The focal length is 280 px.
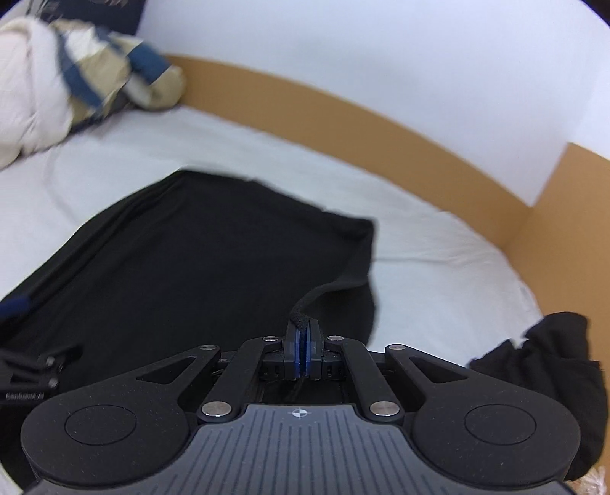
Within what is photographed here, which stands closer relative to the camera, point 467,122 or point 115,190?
point 115,190

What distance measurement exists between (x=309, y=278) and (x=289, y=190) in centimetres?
30.2

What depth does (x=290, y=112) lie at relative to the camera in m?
0.899

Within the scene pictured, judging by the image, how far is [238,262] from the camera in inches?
15.64

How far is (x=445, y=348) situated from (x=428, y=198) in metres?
0.671

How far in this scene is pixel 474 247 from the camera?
2.666 feet

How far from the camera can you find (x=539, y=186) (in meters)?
0.798

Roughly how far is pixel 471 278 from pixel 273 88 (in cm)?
87.0

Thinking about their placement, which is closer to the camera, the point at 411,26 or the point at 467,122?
the point at 411,26

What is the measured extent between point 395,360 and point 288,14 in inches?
42.70

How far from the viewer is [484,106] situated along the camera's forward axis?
28.82 inches

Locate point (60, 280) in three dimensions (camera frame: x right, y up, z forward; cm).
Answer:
(-29.6, -2.9, 25.5)

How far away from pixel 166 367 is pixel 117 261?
31.6cm

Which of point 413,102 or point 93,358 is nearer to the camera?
point 93,358

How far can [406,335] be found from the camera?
412 mm

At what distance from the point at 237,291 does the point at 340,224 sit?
0.860 ft

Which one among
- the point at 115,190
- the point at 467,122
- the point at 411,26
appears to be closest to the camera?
the point at 115,190

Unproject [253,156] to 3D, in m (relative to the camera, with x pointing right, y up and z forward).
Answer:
(-0.135, 0.279, 0.749)

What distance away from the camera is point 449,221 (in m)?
0.893

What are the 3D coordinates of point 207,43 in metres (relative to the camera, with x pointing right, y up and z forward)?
(-0.364, 0.823, 0.827)

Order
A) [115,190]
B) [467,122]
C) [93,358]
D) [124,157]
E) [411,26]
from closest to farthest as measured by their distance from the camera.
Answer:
[93,358] → [115,190] → [124,157] → [411,26] → [467,122]

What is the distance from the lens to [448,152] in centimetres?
84.0

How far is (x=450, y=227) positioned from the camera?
0.859 metres
